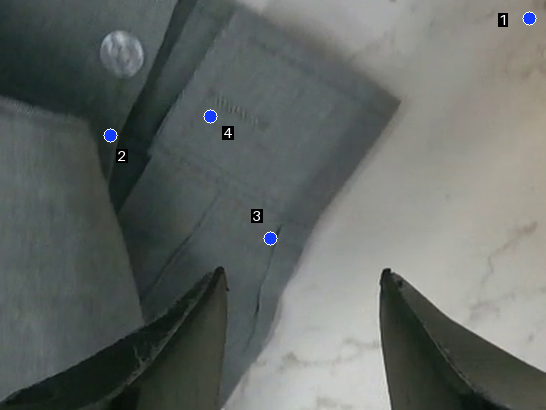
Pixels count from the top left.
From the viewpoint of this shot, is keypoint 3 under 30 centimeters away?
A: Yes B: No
A

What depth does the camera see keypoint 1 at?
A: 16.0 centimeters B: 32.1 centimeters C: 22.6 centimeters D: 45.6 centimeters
A

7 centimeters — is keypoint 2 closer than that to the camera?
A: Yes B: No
B

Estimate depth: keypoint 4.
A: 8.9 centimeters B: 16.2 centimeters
B

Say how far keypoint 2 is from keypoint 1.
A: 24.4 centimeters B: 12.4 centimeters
B

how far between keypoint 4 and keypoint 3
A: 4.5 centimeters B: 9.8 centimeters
A

